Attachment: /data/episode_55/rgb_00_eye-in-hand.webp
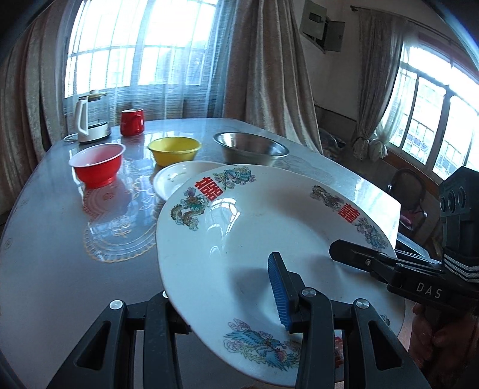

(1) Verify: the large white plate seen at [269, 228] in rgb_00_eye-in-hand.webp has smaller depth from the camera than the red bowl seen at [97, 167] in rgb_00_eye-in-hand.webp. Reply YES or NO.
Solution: YES
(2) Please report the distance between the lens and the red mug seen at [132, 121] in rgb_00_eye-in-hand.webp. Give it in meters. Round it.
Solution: 0.47
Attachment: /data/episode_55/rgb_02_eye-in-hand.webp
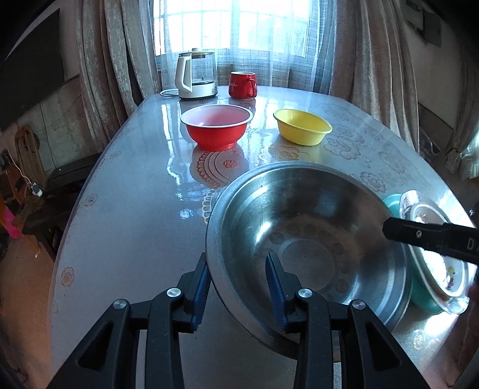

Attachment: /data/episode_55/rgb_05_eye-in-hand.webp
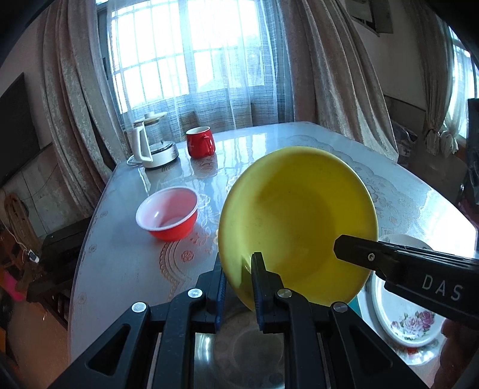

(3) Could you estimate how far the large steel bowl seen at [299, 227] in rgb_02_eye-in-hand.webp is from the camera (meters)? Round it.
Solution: 0.18
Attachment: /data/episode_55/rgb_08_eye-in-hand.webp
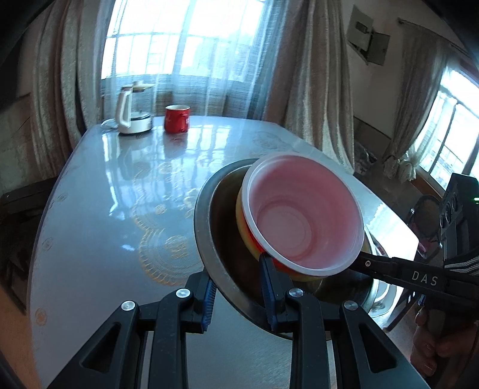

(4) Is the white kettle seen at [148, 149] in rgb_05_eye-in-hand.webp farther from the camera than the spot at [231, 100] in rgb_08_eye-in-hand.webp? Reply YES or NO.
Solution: NO
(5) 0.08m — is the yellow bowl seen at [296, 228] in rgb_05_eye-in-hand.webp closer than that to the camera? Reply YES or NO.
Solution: NO
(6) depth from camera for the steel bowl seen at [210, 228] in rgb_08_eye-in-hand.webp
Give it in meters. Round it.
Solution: 0.12
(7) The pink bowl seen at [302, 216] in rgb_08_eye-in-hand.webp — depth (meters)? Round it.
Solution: 0.18
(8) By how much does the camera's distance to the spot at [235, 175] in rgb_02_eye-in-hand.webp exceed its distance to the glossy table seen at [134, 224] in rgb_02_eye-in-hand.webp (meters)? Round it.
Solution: 0.06
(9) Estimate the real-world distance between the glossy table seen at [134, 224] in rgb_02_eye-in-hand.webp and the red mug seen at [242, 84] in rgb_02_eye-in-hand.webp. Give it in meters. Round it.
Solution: 0.50
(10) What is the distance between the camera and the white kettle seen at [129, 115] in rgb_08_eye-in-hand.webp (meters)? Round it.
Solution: 0.44
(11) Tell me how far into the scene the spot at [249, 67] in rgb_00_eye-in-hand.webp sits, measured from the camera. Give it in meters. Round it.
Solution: 0.92
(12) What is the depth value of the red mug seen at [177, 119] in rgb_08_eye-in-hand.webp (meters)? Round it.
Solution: 0.51
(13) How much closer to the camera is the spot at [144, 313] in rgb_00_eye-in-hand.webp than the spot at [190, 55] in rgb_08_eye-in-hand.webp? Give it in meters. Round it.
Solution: 0.76
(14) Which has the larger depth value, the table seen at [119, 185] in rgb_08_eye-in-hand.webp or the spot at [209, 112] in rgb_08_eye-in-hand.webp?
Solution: spot at [209, 112] in rgb_08_eye-in-hand.webp
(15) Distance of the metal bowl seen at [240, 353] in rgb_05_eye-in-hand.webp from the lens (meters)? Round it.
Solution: 0.16
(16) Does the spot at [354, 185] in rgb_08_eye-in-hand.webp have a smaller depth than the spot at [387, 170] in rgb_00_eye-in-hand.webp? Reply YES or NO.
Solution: YES
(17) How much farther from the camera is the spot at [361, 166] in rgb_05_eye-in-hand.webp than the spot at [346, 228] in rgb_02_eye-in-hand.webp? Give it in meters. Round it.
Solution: 0.28
